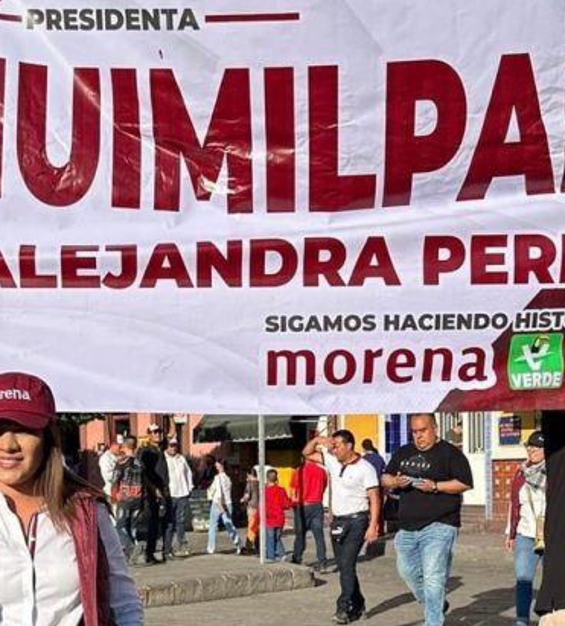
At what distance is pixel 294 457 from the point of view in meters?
33.4

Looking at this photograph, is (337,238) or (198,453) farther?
(198,453)

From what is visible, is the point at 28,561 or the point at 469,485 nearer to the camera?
the point at 28,561

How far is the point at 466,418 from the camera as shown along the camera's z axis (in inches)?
989

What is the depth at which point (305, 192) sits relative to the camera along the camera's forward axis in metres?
3.82

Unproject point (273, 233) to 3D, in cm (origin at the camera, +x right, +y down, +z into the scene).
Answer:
(-3, -23, 379)

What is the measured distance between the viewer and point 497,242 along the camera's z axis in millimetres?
3754

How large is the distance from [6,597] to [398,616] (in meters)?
10.0

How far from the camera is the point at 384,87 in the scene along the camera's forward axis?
3867mm

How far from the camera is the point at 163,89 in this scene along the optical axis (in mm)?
3856

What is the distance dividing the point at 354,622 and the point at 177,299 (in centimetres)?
902

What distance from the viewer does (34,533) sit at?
296cm

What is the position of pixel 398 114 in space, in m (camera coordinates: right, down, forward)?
(0.34, -0.57, 3.85)

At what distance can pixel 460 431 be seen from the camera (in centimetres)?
2568

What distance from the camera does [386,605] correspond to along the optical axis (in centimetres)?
1344

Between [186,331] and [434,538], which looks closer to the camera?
[186,331]

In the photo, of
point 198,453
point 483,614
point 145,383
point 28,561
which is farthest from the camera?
point 198,453

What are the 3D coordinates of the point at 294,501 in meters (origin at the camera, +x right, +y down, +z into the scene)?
(0.19, 2.94, 19.70)

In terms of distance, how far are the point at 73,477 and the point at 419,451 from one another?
798cm

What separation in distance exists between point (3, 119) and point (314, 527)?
14712mm

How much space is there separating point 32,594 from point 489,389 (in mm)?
1470

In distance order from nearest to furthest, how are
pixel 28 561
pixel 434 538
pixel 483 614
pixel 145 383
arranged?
pixel 28 561 < pixel 145 383 < pixel 434 538 < pixel 483 614

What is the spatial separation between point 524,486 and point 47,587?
8421 millimetres
